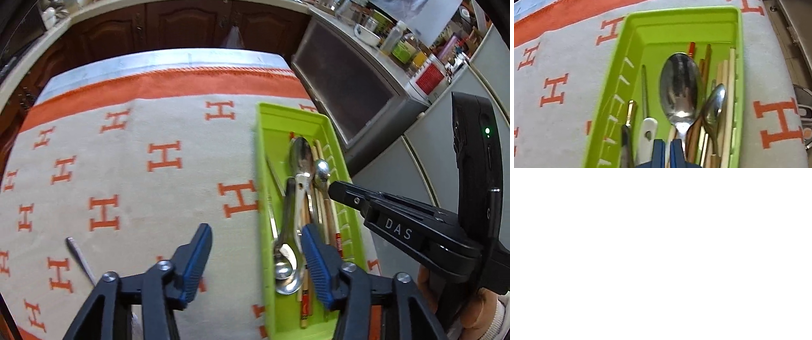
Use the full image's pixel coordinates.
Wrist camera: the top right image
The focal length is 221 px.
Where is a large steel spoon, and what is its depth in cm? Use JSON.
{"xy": [681, 88], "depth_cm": 18.3}
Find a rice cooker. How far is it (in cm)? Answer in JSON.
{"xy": [808, 113], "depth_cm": 60.2}
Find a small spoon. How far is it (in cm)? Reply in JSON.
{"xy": [715, 106], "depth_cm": 18.1}
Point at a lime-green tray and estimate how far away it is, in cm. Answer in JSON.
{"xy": [683, 10], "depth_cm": 20.4}
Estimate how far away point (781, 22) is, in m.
0.94
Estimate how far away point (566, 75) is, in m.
0.28
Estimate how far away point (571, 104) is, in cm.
25.1
